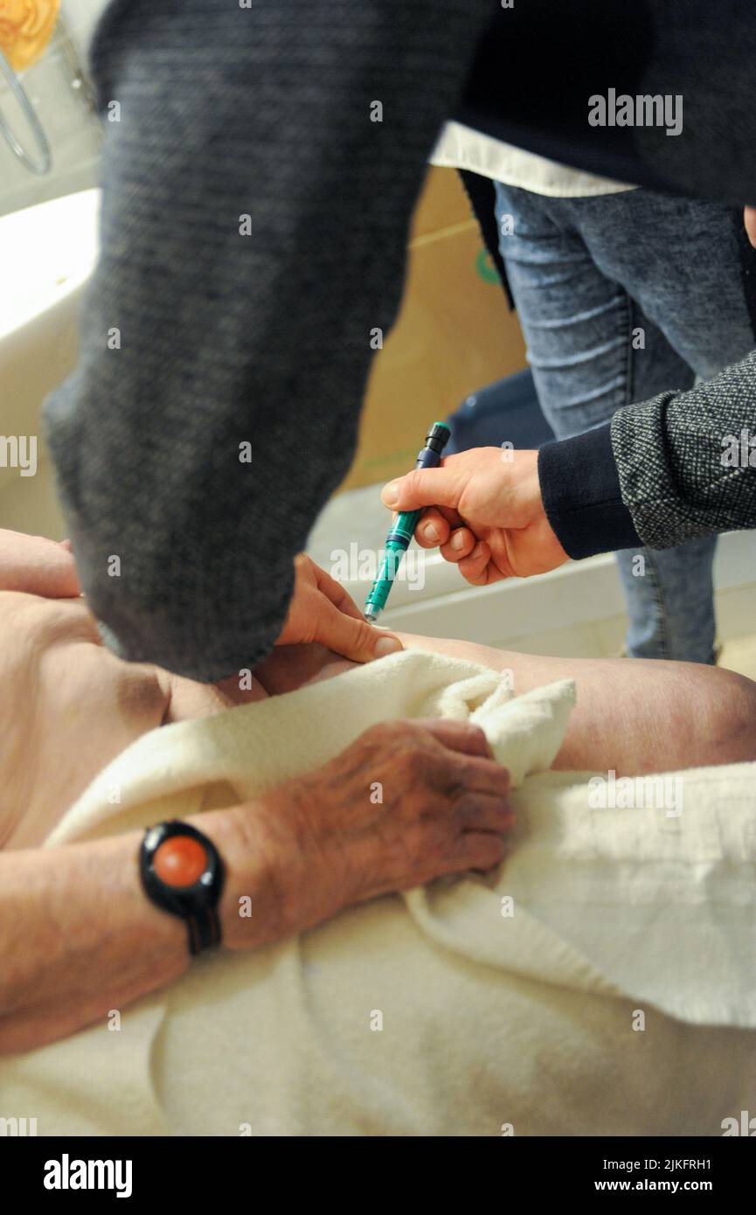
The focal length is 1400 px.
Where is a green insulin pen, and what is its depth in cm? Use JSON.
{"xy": [404, 526], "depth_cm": 97.9}
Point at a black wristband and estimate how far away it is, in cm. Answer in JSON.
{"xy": [183, 878], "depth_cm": 67.3}
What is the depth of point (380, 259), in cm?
54.5
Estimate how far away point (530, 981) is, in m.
0.695
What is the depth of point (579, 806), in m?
0.735
